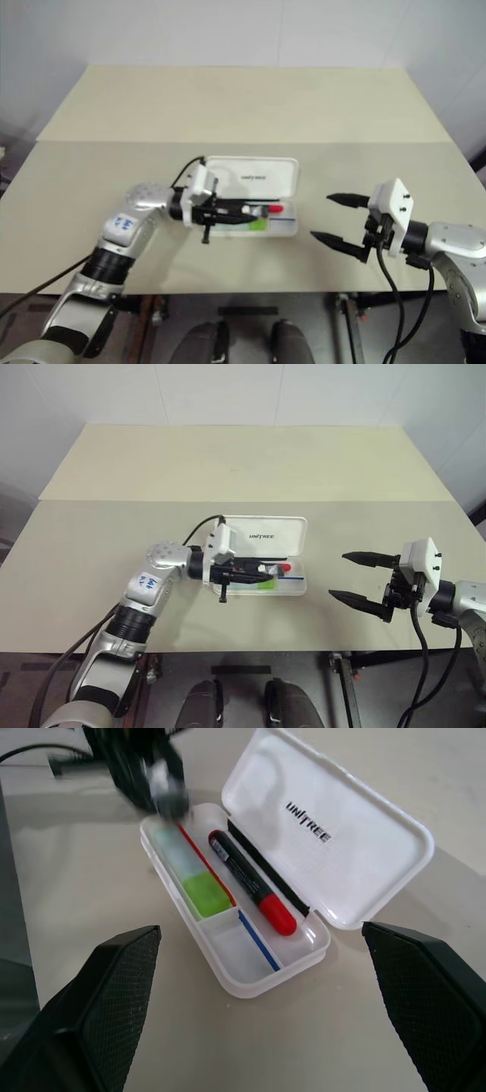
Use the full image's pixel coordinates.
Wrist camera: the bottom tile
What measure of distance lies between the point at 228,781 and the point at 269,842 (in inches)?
3.42

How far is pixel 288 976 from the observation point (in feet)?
0.691

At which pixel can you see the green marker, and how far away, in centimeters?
(190, 873), 25.6 centimeters

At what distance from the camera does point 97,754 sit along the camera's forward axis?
0.201 meters

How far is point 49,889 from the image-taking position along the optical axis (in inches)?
10.18

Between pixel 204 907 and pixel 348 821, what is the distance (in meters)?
0.135

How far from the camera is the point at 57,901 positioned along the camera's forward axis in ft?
0.828

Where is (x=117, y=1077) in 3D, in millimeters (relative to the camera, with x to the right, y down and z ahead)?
(-27, 38, 67)

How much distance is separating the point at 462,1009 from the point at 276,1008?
154mm

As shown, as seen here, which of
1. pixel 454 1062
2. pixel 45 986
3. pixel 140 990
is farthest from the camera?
pixel 45 986

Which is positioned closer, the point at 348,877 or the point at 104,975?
the point at 104,975

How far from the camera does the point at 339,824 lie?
24.6 centimetres

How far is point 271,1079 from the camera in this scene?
6.78 inches

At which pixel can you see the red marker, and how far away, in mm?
(247, 879), 256 mm

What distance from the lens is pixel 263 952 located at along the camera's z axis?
22.5cm

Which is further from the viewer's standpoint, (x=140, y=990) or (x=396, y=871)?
(x=396, y=871)

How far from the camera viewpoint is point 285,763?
278 mm

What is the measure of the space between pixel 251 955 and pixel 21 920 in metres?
0.190

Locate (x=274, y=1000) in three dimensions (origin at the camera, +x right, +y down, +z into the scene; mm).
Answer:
(25, 63, 208)
